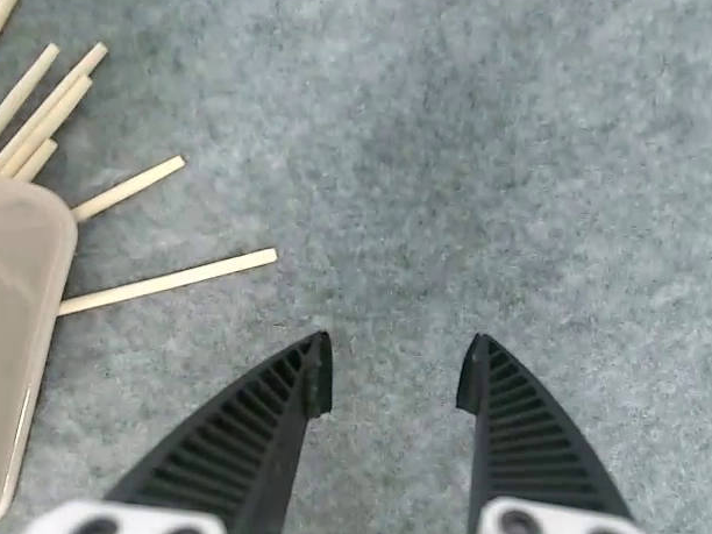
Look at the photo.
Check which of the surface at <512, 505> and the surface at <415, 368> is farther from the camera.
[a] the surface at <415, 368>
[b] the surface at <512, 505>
[a] the surface at <415, 368>
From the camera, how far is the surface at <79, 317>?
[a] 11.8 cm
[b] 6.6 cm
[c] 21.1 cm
[c] 21.1 cm
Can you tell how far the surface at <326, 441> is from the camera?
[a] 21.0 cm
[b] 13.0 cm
[a] 21.0 cm
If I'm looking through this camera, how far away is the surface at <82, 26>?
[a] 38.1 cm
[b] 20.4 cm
[b] 20.4 cm
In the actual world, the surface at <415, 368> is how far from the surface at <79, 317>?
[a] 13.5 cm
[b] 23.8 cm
[a] 13.5 cm
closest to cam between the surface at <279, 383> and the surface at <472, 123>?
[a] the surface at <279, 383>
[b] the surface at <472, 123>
[a] the surface at <279, 383>
